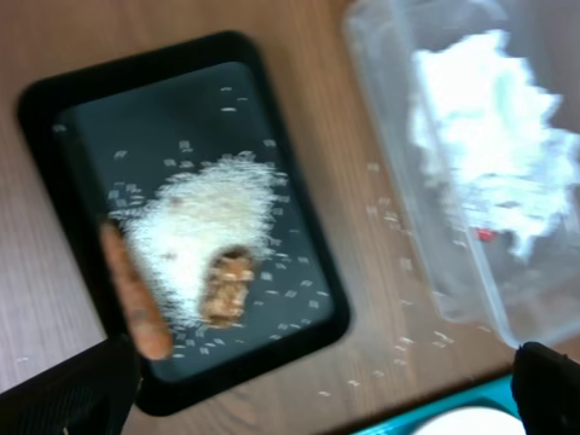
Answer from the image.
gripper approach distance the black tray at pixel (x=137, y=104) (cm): 26.9
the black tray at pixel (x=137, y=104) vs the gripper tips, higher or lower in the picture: higher
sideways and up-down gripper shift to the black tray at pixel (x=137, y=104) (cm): left by 16.2 / up by 1.3
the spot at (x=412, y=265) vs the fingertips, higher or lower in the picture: higher
